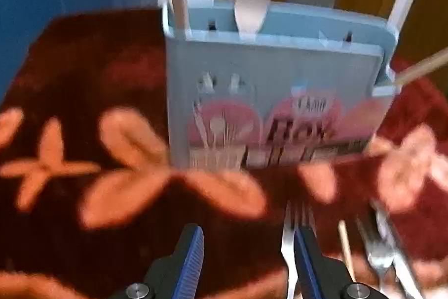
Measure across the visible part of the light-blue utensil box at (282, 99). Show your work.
Actual size ≈ 12.9 cm
Endpoints: (279, 3), (285, 163)
Apparent size = √((285 - 279)² + (163 - 3)²) = 160 px
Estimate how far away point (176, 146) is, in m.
0.223
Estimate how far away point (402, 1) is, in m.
1.218
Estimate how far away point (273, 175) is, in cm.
24.4
